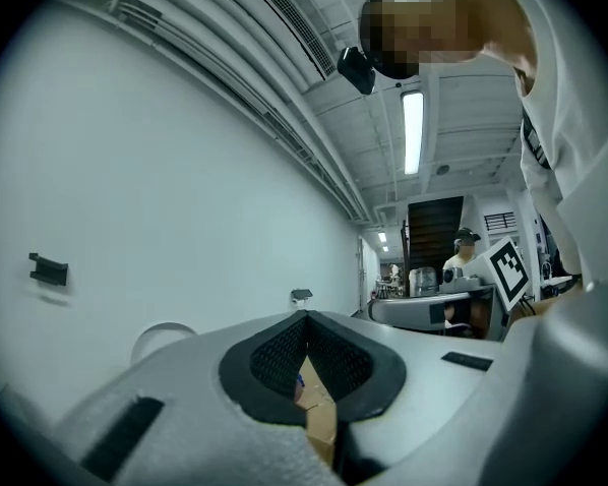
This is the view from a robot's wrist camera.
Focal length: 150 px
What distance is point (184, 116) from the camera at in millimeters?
669mm
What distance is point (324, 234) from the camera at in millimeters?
2219mm
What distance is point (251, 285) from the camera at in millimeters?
1073mm
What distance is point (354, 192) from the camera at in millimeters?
2349mm
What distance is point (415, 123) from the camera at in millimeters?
1040mm
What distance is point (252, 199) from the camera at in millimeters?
1168mm
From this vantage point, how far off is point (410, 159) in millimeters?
1489mm
